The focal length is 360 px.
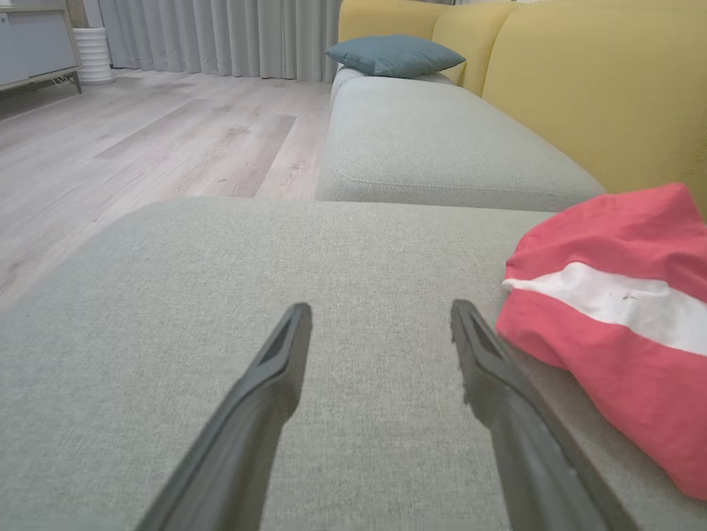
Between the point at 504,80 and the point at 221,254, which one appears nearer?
the point at 221,254

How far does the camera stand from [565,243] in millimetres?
233

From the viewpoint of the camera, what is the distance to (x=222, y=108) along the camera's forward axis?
2.38 m

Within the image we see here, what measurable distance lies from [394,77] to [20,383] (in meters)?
1.61

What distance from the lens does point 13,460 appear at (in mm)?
187

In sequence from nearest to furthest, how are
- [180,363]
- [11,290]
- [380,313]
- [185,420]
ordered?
1. [185,420]
2. [180,363]
3. [380,313]
4. [11,290]

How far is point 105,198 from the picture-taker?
1.26m

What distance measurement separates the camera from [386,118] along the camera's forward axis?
855 mm

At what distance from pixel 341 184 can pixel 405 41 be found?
1.38m

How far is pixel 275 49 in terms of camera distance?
3351mm

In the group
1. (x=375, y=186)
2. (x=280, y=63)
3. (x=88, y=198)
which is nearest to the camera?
(x=375, y=186)

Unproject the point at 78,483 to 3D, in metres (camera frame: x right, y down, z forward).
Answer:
(-0.138, 0.109, 0.178)

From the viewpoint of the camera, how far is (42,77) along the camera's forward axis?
7.161 feet

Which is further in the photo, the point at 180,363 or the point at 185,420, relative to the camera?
the point at 180,363

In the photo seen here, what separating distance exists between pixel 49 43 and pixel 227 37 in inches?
57.14

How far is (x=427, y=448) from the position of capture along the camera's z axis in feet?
0.63

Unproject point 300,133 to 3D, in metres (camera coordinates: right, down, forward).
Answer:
(-0.289, -0.727, 2.030)

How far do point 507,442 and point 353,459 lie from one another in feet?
0.46

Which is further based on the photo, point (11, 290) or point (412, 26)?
point (412, 26)

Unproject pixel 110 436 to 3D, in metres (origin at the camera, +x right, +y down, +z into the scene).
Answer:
(-0.132, 0.093, 0.196)

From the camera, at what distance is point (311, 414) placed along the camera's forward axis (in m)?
0.21

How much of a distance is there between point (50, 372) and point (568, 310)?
1.070ft

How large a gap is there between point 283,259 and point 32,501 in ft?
0.73
